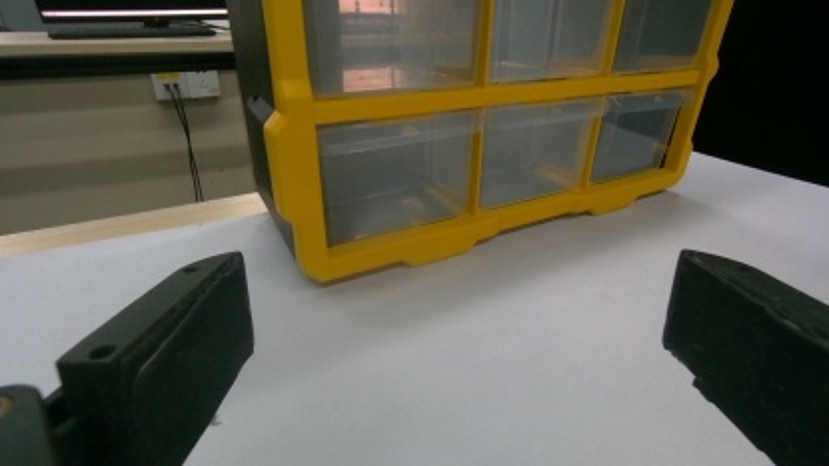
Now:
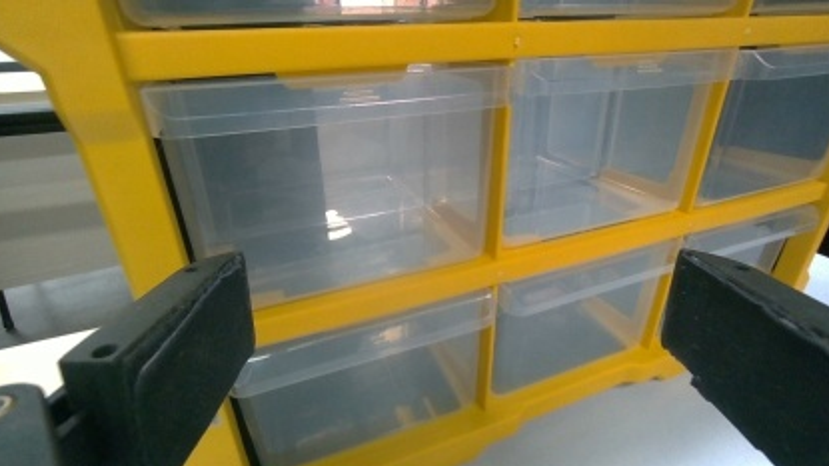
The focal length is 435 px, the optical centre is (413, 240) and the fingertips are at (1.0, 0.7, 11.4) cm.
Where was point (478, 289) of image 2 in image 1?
[472, 107]
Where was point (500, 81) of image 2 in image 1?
out of view
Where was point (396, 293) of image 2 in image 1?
[419, 99]
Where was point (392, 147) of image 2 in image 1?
out of view
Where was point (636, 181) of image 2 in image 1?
[572, 62]
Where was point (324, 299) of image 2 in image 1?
[372, 96]
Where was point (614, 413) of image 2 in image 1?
[560, 233]
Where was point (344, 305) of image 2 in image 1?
[385, 102]
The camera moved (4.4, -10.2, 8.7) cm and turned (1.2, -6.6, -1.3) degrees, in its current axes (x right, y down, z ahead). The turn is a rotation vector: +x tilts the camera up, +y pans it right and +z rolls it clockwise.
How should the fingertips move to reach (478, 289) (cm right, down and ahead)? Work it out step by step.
In image 1: (472, 107)
Lens distortion: small
Without the rotation = (472, 107) rotated by (-1.2, 6.6, 1.3) degrees = (527, 116)
Parallax in y = 116 - 289 = -173 px
Pixels from centre = 116 - 240 = -124 px
Depth = (focal length * move down - pixels from centre * move ahead) / parallax = (435 * (-10.2) - (-124) * 8.7) / (-173) = (-4437 - (-1078.8)) / (-173) = -3358.2 / (-173) = 19.4 cm
Right of the camera = (x - centre x) * depth / focal length = (478 - 413) * 19.4 / 435 = 2.9 cm
Down from the camera = (y - centre y) * depth / focal length = (289 - 240) * 19.4 / 435 = 2.2 cm
From the fingertips = (right, down, depth) - fingertips = (2.9, 2.2, 19.4) - (1.0, 0.7, 11.4) = (1.9, 1.5, 8.0) cm
Between the fingers? no
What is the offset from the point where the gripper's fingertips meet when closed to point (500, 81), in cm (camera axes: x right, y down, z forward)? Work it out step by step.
In image 1: out of view, so can't triangulate
Depth: about 15.3 cm
Right of the camera = (x - centre x) * depth / focal length = (500 - 413) * 15.3 / 435 = 3.1 cm
Down from the camera = (y - centre y) * depth / focal length = (81 - 240) * 15.3 / 435 = -5.6 cm
From the fingertips = (right, down, depth) - fingertips = (3.1, -5.6, 15.3) - (1.0, 0.7, 11.4) = (2.1, -6.3, 3.9) cm
Between the fingers? no
